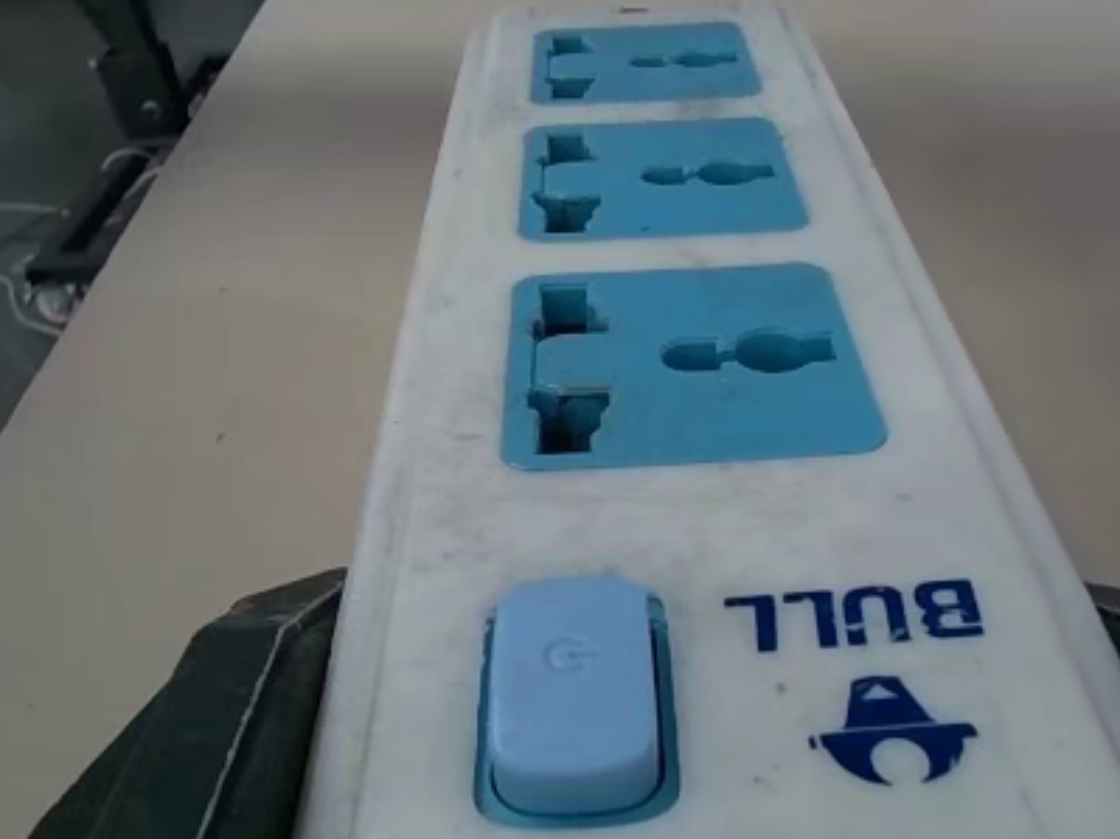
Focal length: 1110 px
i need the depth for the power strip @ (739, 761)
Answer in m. 0.07m
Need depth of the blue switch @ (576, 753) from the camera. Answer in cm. 7cm
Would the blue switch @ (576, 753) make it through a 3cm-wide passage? yep
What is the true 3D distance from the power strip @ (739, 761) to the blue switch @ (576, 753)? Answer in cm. 1cm
